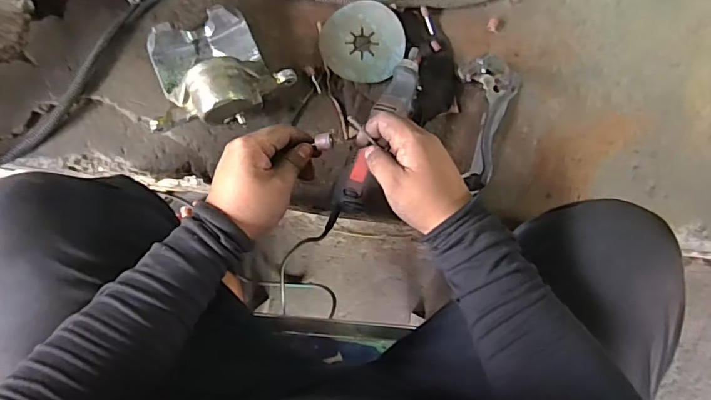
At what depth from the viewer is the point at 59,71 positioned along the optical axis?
0.595 meters

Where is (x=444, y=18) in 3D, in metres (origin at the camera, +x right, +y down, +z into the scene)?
(0.122, -0.248, 0.653)

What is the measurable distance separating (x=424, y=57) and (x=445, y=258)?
340 millimetres

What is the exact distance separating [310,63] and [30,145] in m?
0.362

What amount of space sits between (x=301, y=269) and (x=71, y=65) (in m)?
0.447

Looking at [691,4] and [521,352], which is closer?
[521,352]

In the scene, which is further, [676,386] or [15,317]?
[676,386]

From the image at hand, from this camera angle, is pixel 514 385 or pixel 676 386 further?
pixel 676 386

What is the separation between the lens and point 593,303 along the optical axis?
39.9 cm

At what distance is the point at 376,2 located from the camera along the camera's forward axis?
2.063 ft

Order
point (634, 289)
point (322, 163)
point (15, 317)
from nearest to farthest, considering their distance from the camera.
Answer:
point (15, 317), point (634, 289), point (322, 163)

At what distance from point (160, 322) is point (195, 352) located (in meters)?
0.049

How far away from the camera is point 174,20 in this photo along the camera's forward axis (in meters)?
0.620

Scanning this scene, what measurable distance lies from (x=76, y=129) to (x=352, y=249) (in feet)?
1.473

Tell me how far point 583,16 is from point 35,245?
27.47 inches

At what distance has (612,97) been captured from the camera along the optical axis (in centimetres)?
65.7

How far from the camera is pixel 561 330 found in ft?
1.138

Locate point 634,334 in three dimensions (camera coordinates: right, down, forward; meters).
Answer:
(0.225, 0.108, 0.386)

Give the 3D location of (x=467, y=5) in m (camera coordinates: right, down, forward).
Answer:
(0.154, -0.267, 0.657)

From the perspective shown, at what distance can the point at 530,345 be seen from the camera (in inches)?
13.69

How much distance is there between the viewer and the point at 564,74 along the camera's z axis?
25.91 inches

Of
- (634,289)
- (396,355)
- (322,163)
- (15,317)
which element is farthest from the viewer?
(322,163)

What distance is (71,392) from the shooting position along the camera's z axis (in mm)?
300
